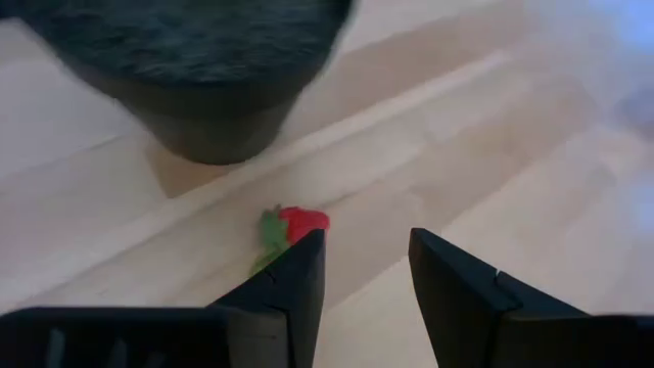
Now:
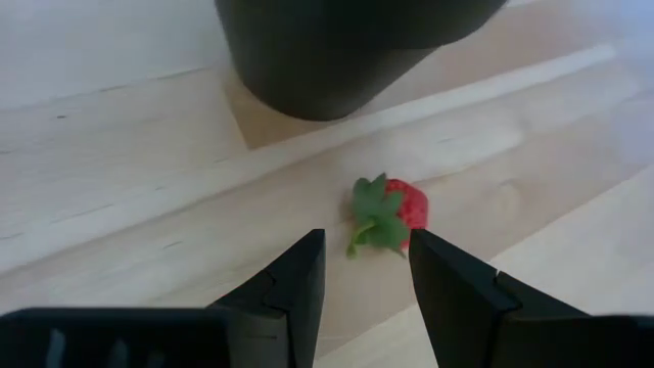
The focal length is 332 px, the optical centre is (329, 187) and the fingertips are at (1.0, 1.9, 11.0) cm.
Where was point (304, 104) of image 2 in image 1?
[211, 154]
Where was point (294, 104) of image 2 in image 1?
[204, 155]
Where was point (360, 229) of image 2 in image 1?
[269, 251]
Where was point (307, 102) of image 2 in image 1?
[212, 153]
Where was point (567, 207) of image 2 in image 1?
[469, 202]
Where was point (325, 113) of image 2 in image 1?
[232, 158]
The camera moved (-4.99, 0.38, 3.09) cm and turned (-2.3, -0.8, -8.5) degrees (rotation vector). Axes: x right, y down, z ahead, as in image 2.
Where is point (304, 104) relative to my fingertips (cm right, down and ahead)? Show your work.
Match in image 1: (211, 154)
Lens distortion: small
Corrected for the turn = (211, 154) rotated by (2.3, 0.8, 8.5) degrees = (223, 124)
Disparity in x = 223 - 304 = -81 px
Pixels from centre = 223 - 329 = -106 px
Depth = (focal length * move right - pixels from centre * move ahead) / disparity = (332 * (-4.99) - (-106) * 3.09) / (-81) = (-1656.68 - (-327.54)) / (-81) = -1329.14 / (-81) = 16.4 cm
Right of the camera = (x - centre x) * depth / focal length = (304 - 329) * 16.4 / 332 = -1.2 cm
Down from the camera = (y - centre y) * depth / focal length = (104 - 187) * 16.4 / 332 = -4.1 cm
Offset = (right, down, depth) - fingertips = (-1.2, -4.1, 16.4) - (1.0, 1.9, 11.0) = (-2.2, -6.0, 5.4) cm
If I closed now, would that point be between the fingertips? no
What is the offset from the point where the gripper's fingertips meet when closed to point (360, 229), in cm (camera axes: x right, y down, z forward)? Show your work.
Match in image 1: (269, 251)
Lens distortion: small
Corrected for the turn = (269, 251) rotated by (2.3, 0.8, 8.5) degrees = (266, 228)
Disparity in x = 266 - 360 = -94 px
Pixels from centre = 266 - 329 = -63 px
Depth = (focal length * move right - pixels from centre * move ahead) / disparity = (332 * (-4.99) - (-63) * 3.09) / (-94) = (-1656.68 - (-194.67)) / (-94) = -1462.01 / (-94) = 15.6 cm
Right of the camera = (x - centre x) * depth / focal length = (360 - 329) * 15.6 / 332 = 1.5 cm
Down from the camera = (y - centre y) * depth / focal length = (229 - 187) * 15.6 / 332 = 2.0 cm
Offset = (right, down, depth) - fingertips = (1.5, 2.0, 15.6) - (1.0, 1.9, 11.0) = (0.5, 0.1, 4.6) cm
If I closed now, would that point be between the fingertips? no
